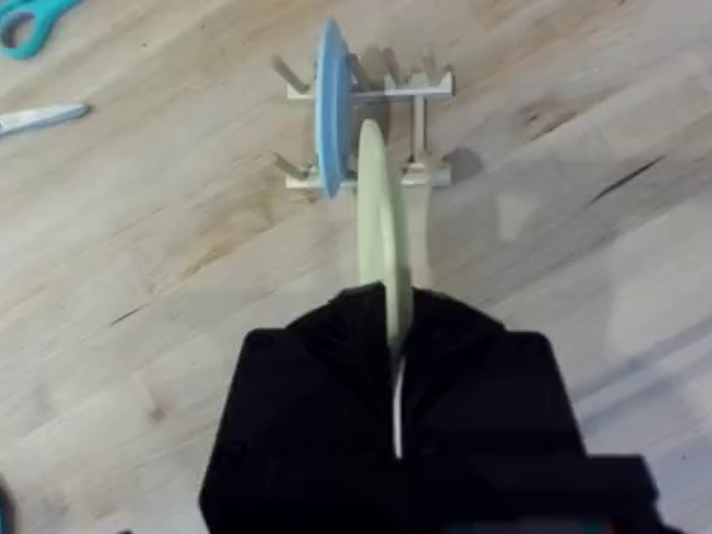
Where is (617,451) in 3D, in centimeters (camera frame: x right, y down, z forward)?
(18.5, 13.1, 37.4)

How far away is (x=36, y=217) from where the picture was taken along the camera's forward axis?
1.590 feet

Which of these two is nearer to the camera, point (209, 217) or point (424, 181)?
point (424, 181)

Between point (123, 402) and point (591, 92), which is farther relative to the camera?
point (123, 402)

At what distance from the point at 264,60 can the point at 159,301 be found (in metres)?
0.215

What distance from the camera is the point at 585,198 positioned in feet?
1.254

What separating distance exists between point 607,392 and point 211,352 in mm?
303

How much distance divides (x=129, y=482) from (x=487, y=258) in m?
0.341

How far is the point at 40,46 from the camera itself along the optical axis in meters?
0.487

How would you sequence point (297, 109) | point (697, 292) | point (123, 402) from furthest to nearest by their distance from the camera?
point (123, 402) > point (297, 109) > point (697, 292)

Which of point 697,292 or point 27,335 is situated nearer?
point 697,292

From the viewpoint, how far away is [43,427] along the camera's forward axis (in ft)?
1.569

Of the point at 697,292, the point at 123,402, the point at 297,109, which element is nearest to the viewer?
the point at 697,292

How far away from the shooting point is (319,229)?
42.7 cm

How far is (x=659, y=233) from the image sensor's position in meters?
0.370

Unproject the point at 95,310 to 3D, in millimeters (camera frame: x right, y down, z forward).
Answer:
(-217, 36, 470)

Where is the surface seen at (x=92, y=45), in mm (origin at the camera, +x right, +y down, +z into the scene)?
(-225, -190, 477)

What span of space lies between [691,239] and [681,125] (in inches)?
3.20

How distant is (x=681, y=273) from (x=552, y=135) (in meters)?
0.133

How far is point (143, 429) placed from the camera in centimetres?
45.7

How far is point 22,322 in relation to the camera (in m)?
0.485

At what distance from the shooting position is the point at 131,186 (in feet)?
1.524

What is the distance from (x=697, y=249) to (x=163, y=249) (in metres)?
0.407
